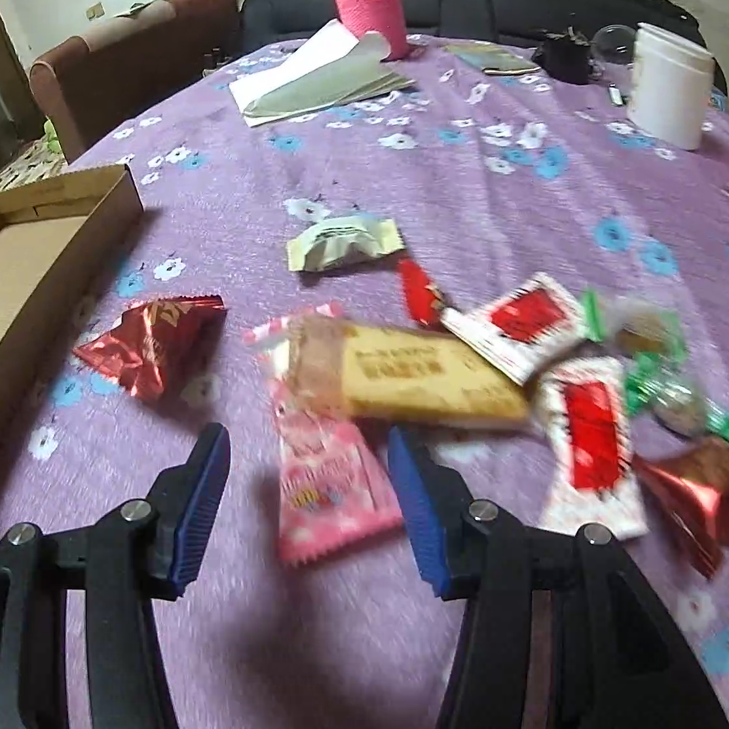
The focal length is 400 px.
Q1. What's the end-to-end length of the white packet at column 345, row 243 in inches? Roughly is fine.
A1. Approx. 2 in.

Q2. The pink-sleeved bottle at column 367, row 2 or the dark red foil packet at column 148, row 347, farther from camera?
A2. The pink-sleeved bottle.

Q3. how far between the tan bar at column 419, row 379 and the dark red foil packet at column 148, row 347
Report lengths in inches. Roughly is fine.
A3. Approx. 4 in.

Q4. Can the hand, opened 2.2 in, get around the white packet at column 345, row 243? Write 1 for yes and 0 for no.
A4. 1

Q5. which of the tan bar at column 419, row 379 and the white packet at column 345, row 243 does the camera see from farther away
A5. The white packet.

Q6. distance camera the pink packet at column 329, row 485
Report lengths in inches. Roughly is fine.
A6. Approx. 5 in.

